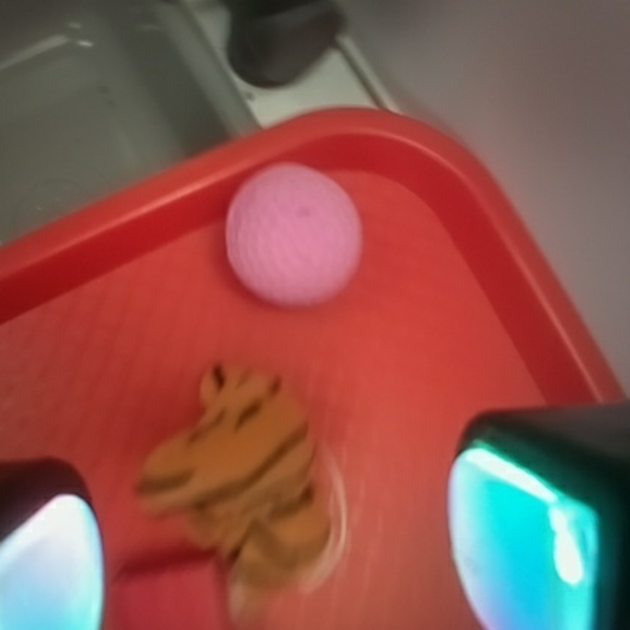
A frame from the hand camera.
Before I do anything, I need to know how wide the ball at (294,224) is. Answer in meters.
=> About 0.037 m
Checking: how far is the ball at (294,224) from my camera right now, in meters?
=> About 0.127 m
